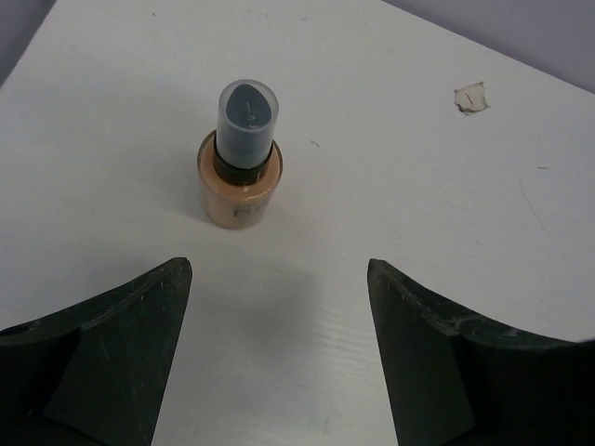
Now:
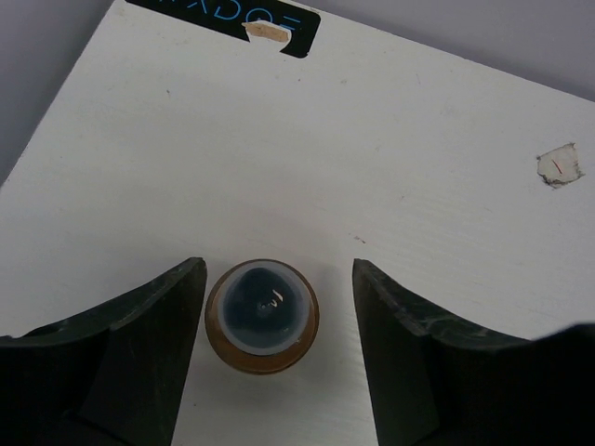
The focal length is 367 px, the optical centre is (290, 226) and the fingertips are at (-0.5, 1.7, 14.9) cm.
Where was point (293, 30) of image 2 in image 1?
out of view
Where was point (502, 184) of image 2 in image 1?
[428, 109]
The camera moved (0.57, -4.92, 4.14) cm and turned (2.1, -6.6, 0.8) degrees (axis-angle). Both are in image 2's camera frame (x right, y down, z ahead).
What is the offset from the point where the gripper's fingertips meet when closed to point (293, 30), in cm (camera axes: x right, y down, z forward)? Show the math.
In image 1: out of view, so can't triangulate
Estimated depth: about 21.1 cm
Right of the camera = (x - centre x) * depth / focal length = (293 - 290) * 21.1 / 367 = 0.2 cm
Down from the camera = (y - centre y) * depth / focal length = (30 - 226) * 21.1 / 367 = -11.3 cm
Offset = (right, down, depth) - fingertips = (0.2, -11.3, 21.1) - (-0.5, 1.7, 14.9) = (0.7, -13.0, 6.2) cm
Is that point where the fingertips would close? no
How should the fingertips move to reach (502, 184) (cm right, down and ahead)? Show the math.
In image 1: (428, 109)
Lens distortion: small
With the camera's turn undone = (428, 109) rotated by (-2.1, 6.6, -0.8) degrees = (475, 116)
Disparity in y = 116 - 184 = -68 px
Pixels from centre = 116 - 226 = -110 px
Depth = (focal length * move down - pixels from centre * move ahead) / disparity = (367 * (-4.92) - (-110) * 4.14) / (-68) = (-1805.64 - (-455.4)) / (-68) = -1350.24 / (-68) = 19.9 cm
Right of the camera = (x - centre x) * depth / focal length = (502 - 290) * 19.9 / 367 = 11.5 cm
Down from the camera = (y - centre y) * depth / focal length = (184 - 226) * 19.9 / 367 = -2.3 cm
Offset = (right, down, depth) - fingertips = (11.5, -2.3, 19.9) - (-0.5, 1.7, 14.9) = (12.0, -4.0, 5.0) cm
Is that point where the fingertips would close? no
